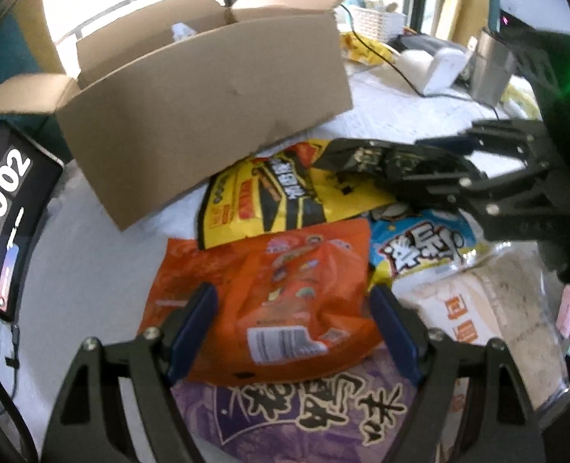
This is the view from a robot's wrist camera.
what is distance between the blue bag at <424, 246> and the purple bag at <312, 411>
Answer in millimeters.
Approximately 114 mm.
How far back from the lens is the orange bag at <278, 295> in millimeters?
107 mm from the camera.
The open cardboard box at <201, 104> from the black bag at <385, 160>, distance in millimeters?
Looks like 136 mm.
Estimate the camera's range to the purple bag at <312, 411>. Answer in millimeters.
Roughly 85 mm.
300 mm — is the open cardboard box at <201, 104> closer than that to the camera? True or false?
True.
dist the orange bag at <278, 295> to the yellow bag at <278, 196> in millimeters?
Somewhere around 86 mm.
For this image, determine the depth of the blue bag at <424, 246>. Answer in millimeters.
About 130 mm.
